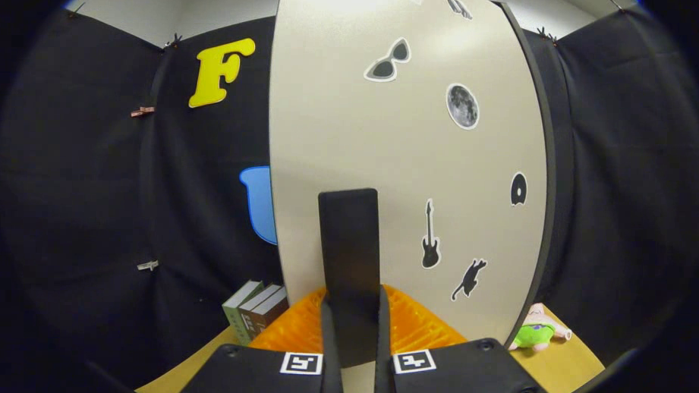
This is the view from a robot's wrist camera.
What's the depth of the cabinet door located at <397, 151> in this frame? Reply in plain English.
Answer:
The depth of the cabinet door located at <397, 151> is 143 mm.
In three-dimensional space, how far apart are the spot at <492, 186> and the black handle located at <348, 258>? Reply in plain English.
Answer:
The segment joining the spot at <492, 186> and the black handle located at <348, 258> has a length of 121 mm.
Would the black handle located at <348, 258> be more than 58 mm from the camera in this shot? Write 1 for yes and 0 for no.
Answer:
1
